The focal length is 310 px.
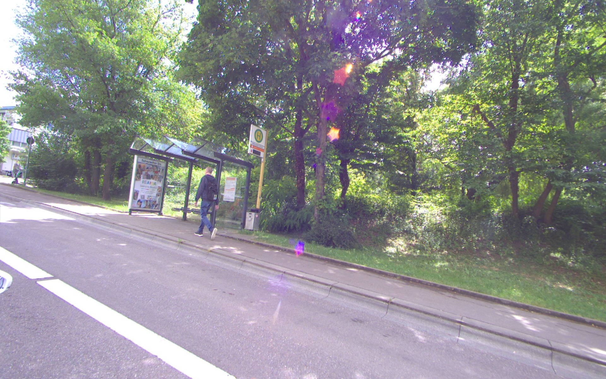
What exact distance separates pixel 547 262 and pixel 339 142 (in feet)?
24.5

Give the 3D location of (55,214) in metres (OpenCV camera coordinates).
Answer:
(-8.28, 0.54, 10.35)

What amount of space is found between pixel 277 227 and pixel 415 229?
219 inches

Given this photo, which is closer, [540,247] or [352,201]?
[540,247]

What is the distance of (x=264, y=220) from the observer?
1245 cm

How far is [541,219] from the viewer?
1200 centimetres

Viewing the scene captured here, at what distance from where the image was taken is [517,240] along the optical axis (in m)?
10.9

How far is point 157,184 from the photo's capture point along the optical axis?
12693 millimetres

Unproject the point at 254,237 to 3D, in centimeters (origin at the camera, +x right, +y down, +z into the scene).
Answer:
(-153, 116, 954)

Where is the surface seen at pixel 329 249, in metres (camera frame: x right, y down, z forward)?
(0.69, 1.39, 8.72)

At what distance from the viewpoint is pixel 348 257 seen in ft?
25.7

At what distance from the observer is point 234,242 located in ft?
27.7

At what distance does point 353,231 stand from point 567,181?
23.2 feet

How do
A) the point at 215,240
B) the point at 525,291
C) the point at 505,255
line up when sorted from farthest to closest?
the point at 505,255, the point at 215,240, the point at 525,291

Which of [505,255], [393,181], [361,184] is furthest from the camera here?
[393,181]

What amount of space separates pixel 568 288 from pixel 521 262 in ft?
5.58

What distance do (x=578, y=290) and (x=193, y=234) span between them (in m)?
10.0

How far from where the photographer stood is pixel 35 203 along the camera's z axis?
11.7 meters

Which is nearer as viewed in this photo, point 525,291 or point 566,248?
point 525,291

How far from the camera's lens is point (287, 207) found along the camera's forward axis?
46.5ft

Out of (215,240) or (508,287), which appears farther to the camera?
(215,240)

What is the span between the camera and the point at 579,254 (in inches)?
376

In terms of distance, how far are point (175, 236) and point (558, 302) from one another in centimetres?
856
